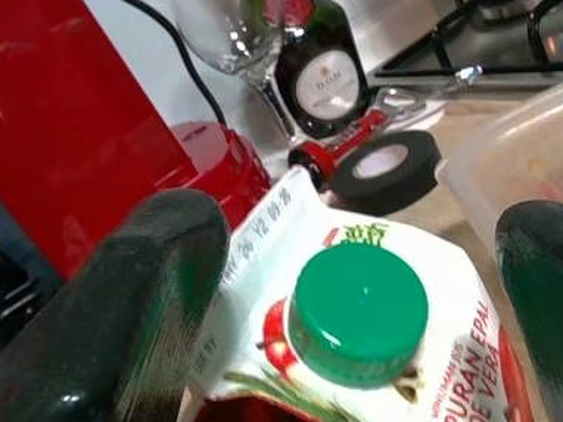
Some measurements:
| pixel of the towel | not found |
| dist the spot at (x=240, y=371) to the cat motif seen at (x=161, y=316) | can't see any cat motif |
